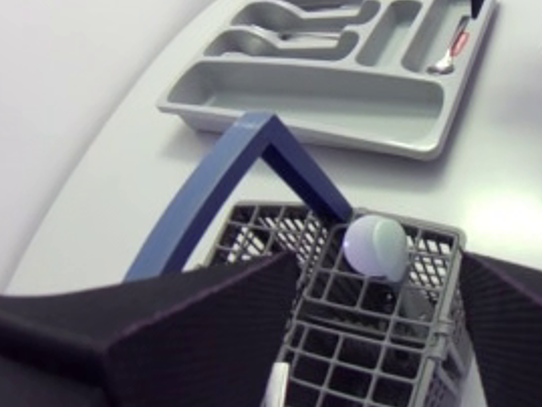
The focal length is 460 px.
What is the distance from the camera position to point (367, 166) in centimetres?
42.0

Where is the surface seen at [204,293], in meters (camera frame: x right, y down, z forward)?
(-0.010, 0.013, 0.068)

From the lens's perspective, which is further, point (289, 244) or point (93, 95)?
point (93, 95)

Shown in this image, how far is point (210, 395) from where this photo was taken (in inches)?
2.66

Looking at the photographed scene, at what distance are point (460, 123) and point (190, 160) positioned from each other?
31.8cm

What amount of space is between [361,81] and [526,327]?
0.416 m

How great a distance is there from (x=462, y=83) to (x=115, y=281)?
1.378 feet

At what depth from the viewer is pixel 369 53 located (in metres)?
0.466

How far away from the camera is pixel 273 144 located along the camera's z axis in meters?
0.188

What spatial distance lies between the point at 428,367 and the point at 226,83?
0.474 meters

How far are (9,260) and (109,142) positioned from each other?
251mm

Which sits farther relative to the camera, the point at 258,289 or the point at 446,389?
the point at 446,389

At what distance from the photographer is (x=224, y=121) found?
0.513 metres

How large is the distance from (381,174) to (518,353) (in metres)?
0.354

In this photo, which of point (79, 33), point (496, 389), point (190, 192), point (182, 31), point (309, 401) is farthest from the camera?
point (182, 31)

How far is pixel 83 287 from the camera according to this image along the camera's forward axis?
0.517m

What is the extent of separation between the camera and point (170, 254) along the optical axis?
150 mm

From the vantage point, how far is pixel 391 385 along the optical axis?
19.1cm

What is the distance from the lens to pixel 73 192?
651 millimetres

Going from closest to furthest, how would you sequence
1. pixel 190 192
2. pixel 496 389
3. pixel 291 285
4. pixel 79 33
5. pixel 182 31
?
pixel 496 389, pixel 291 285, pixel 190 192, pixel 79 33, pixel 182 31

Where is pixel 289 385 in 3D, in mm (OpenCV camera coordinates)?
(5, 87, 207)

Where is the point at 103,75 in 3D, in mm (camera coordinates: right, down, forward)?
(-298, -205, 733)

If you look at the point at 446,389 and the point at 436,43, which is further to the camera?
the point at 436,43
